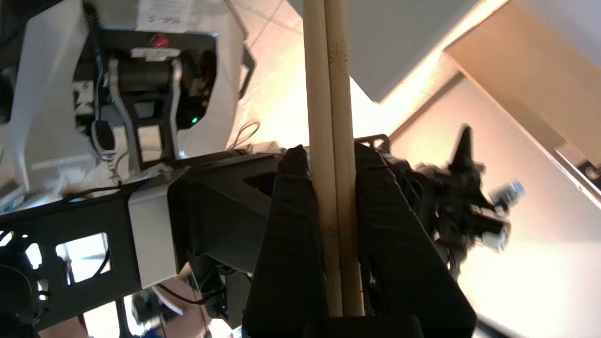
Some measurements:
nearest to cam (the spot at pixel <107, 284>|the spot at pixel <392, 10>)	spot at pixel <392, 10>
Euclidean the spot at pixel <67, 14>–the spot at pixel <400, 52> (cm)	62
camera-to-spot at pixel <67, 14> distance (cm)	59
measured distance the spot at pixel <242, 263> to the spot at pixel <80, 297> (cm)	20
